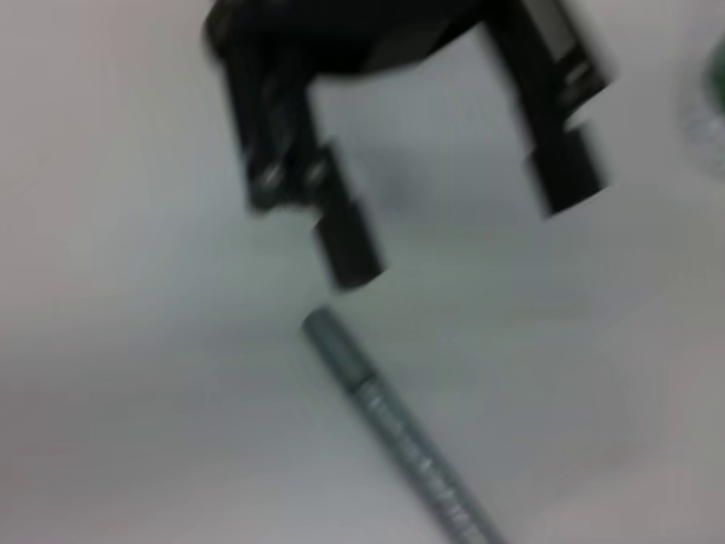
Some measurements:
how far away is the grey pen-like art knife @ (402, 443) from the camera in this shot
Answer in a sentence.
From the viewpoint of this photo, the grey pen-like art knife @ (402, 443) is 271 mm away.
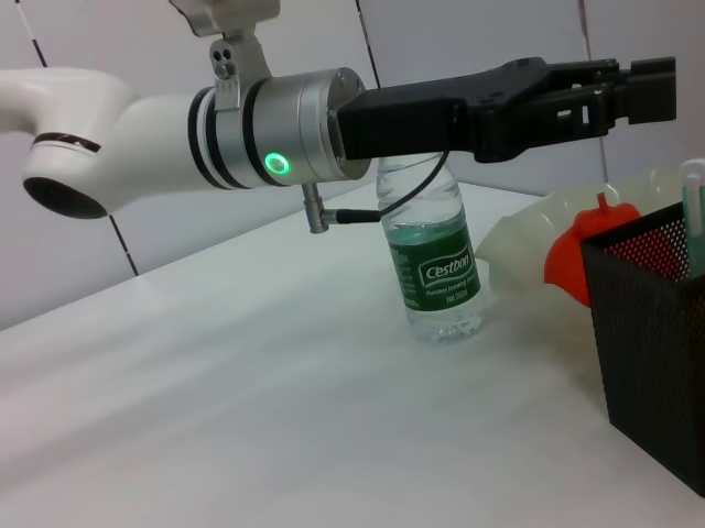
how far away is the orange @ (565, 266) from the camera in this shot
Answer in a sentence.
From the viewpoint of this photo, the orange @ (565, 266) is 453 mm away.
